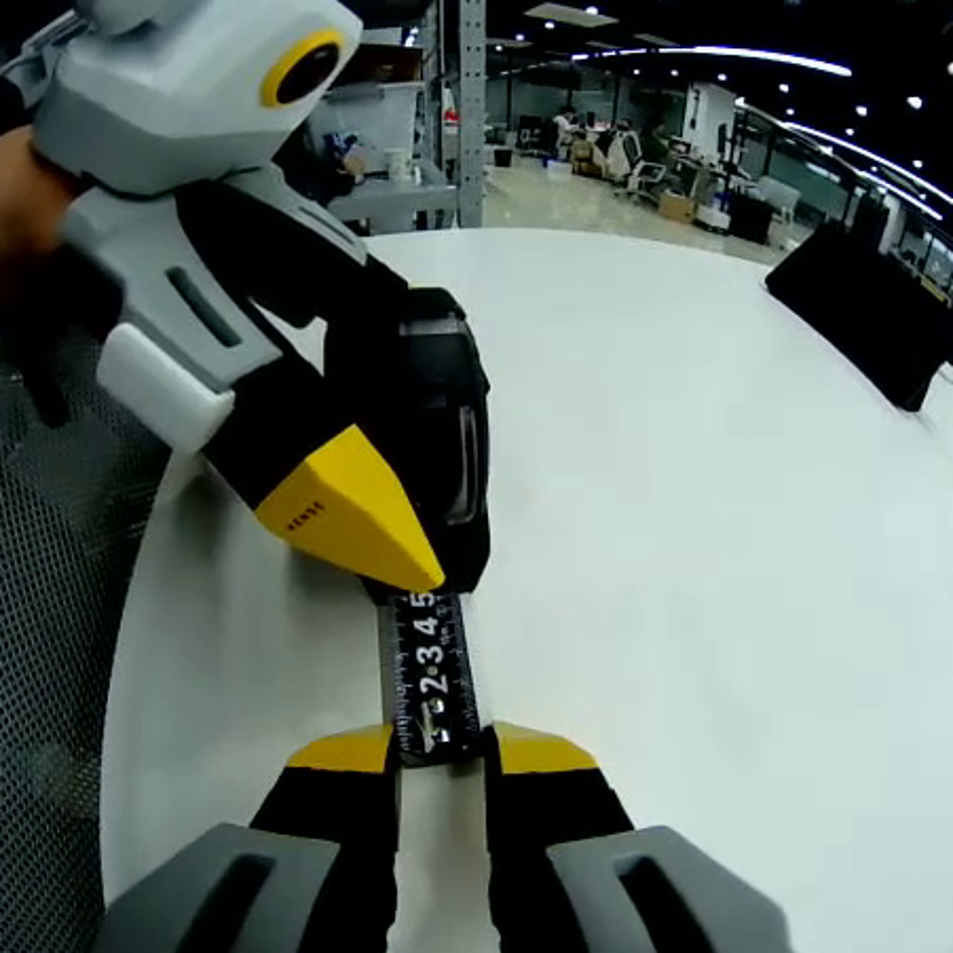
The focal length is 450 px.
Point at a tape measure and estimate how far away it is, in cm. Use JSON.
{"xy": [438, 725], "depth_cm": 11.5}
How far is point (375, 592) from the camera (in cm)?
14.8
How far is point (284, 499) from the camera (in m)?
0.097
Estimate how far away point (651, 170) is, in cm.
322.8
